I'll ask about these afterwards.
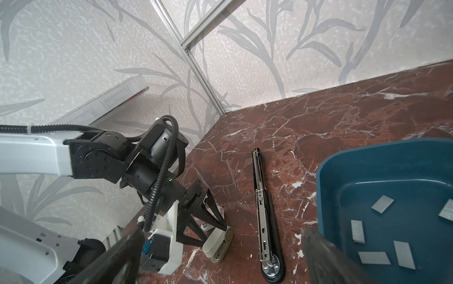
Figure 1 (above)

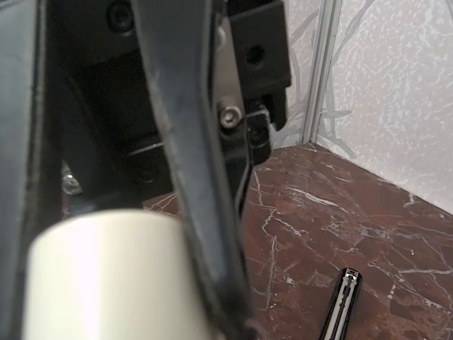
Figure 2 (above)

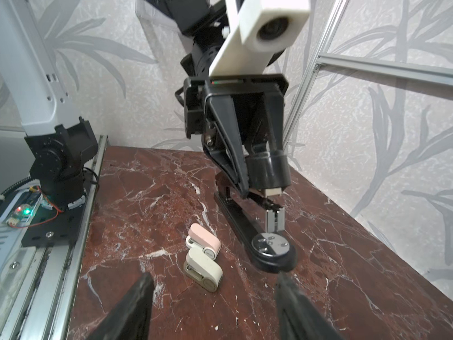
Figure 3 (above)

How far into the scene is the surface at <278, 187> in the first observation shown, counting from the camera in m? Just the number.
0.358
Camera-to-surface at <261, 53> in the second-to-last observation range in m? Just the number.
0.110
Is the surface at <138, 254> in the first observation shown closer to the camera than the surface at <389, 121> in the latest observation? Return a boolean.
true
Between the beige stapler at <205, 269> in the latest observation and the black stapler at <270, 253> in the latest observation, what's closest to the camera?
black stapler
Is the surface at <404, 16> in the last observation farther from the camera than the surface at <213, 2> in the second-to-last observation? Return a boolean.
true
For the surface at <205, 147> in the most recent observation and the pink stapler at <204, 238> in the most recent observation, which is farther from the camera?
pink stapler at <204, 238> in the most recent observation
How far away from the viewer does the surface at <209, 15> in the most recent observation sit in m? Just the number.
0.204
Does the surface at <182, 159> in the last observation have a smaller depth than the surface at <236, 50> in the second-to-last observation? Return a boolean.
false
